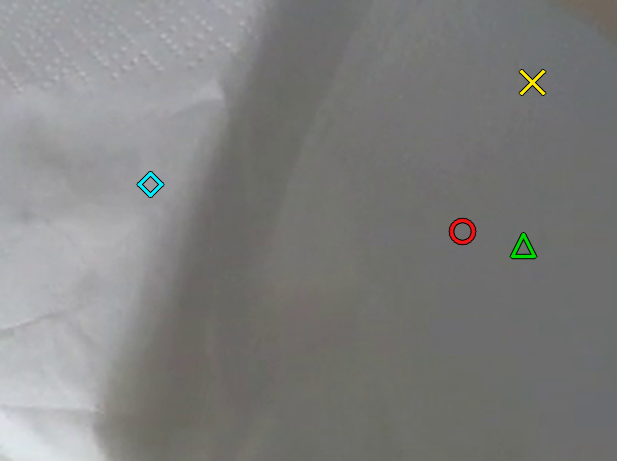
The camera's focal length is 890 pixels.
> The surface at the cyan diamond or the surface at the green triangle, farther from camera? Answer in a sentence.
Given the surface at the cyan diamond and the surface at the green triangle, the farther one from the lens is the surface at the green triangle.
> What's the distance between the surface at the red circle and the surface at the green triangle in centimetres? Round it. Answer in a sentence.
The real-world distance between the surface at the red circle and the surface at the green triangle is approximately 1 cm.
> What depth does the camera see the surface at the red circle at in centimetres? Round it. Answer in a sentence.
The z-distance from the camera to the surface at the red circle is 13 cm.
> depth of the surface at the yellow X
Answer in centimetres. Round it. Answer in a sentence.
The estimated depth of the surface at the yellow X from the camera is 14 cm.
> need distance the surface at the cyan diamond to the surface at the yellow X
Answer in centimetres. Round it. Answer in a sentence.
Going straight from the surface at the cyan diamond to the surface at the yellow X covers 6 cm.
